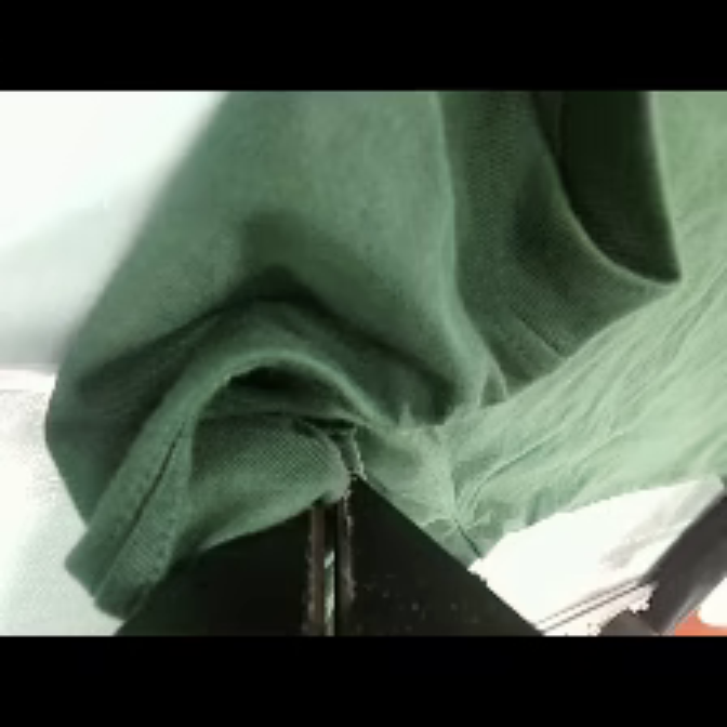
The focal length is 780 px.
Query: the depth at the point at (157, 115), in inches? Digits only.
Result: 4.8
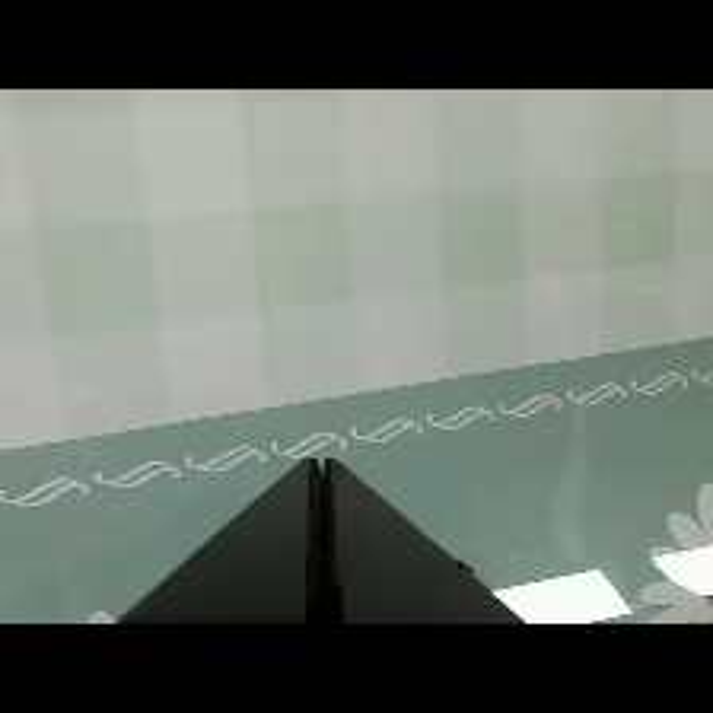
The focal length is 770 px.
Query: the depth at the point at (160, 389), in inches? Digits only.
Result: 11.7
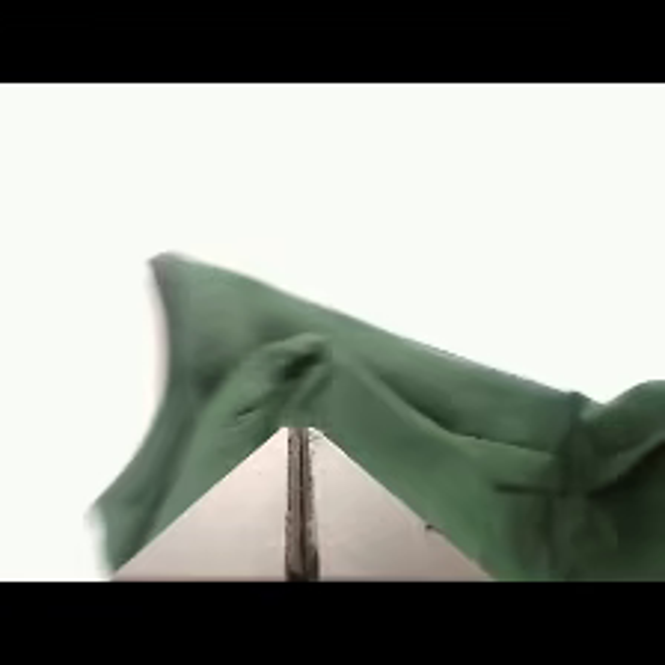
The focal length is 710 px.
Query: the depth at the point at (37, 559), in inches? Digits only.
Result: 13.7
